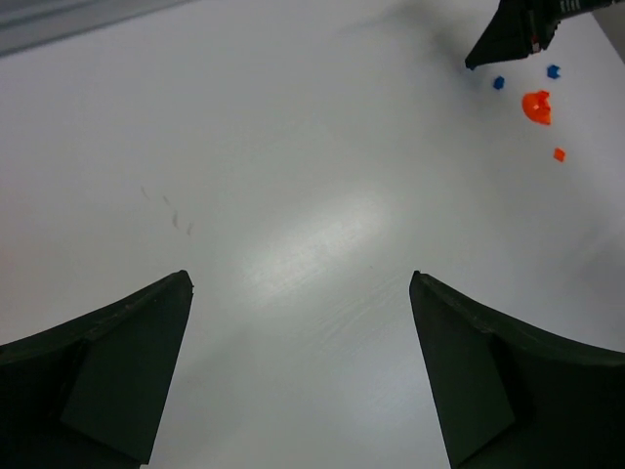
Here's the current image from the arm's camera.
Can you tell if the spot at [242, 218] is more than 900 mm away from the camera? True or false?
False
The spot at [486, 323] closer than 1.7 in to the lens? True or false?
False
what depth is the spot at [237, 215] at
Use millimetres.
396
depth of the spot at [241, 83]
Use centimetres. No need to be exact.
43
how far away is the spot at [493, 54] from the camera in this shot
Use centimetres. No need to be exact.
47
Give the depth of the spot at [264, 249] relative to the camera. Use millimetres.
397
